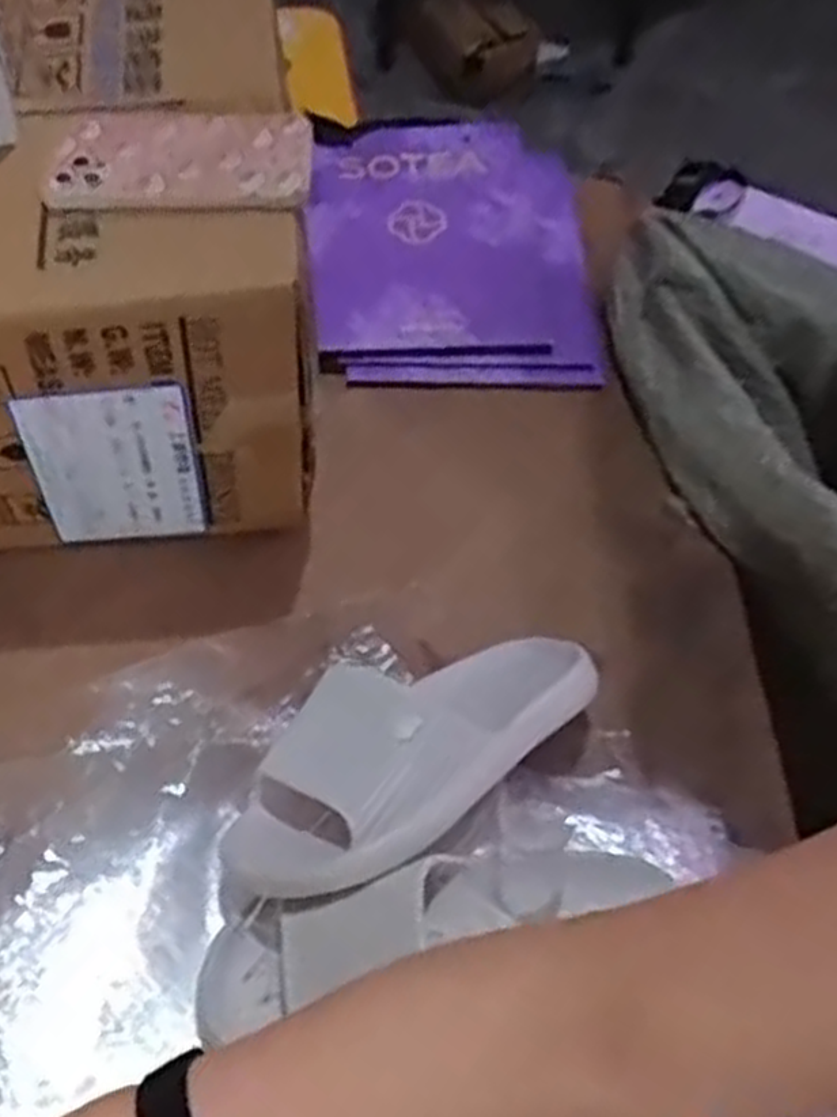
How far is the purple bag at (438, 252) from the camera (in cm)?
93.1
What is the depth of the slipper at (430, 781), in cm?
63.7
